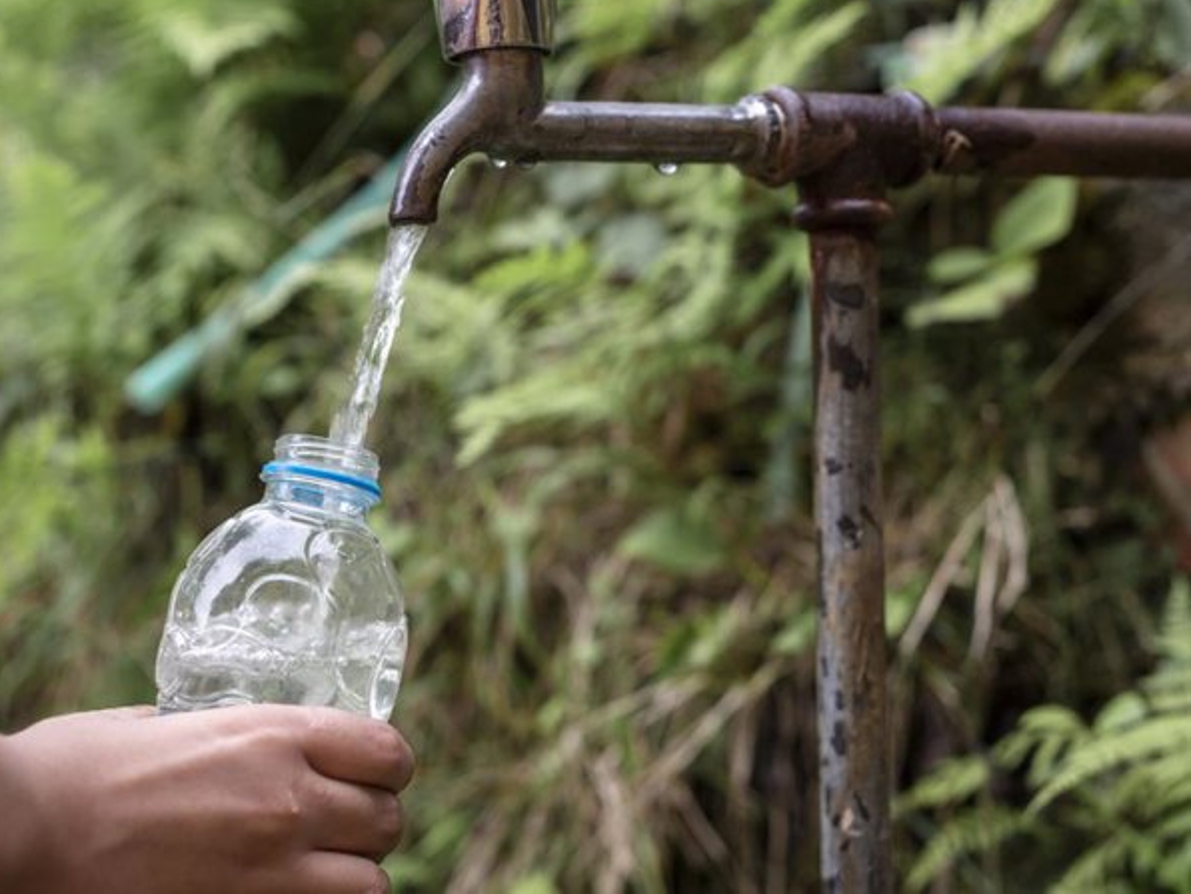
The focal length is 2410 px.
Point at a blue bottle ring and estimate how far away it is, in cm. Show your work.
Position in the image: (324, 477)
Edges: (262, 467), (380, 489)
Span in the image = √((380 − 262)² + (489 − 467)²) = 120 px
Physical span ≈ 3.1 cm
Depth = focal length × physical span / span in the image = 2410 × 3.1 / 120 = 62.3 cm
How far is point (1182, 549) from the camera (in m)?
1.012
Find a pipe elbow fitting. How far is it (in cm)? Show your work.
Position in the image: (468, 127)
Edges: (390, 221), (534, 51)
Span in the image = √((534 − 390)² + (221 − 51)²) = 223 px
Physical span ≈ 6.0 cm
Depth = focal length × physical span / span in the image = 2410 × 6.0 / 223 = 64.8 cm
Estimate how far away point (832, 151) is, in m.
0.696
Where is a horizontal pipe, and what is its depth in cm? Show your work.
Position in the image: (644, 133)
Edges: (500, 139), (776, 129)
Span in the image = √((776 − 500)² + (139 − 129)²) = 276 px
Physical span ≈ 7.7 cm
Depth = focal length × physical span / span in the image = 2410 × 7.7 / 276 = 67.2 cm
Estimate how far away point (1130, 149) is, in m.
0.731
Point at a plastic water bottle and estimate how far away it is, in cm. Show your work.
Position in the image: (290, 595)
Edges: (228, 705), (366, 451)
Span in the image = √((366 − 228)² + (705 − 451)²) = 289 px
Physical span ≈ 8.1 cm
Depth = focal length × physical span / span in the image = 2410 × 8.1 / 289 = 67.5 cm
